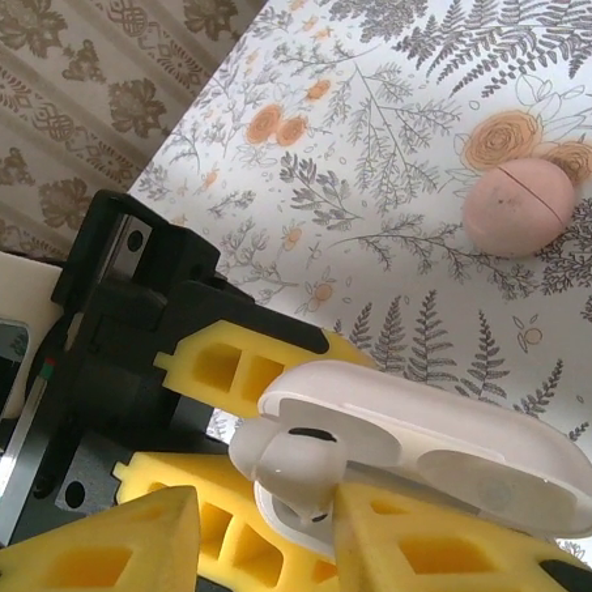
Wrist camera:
side offset from the jaws to the earbud ... Right 4mm
camera range to the earbud ... 92mm
wrist frame vert delta from the gripper's centerline to the pinkish disc ... Up 19mm
remaining stroke from the fingertips to the pinkish disc ... 163mm
the pinkish disc left-right relation to gripper ... Right
gripper tip distance to the case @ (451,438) ... 35mm
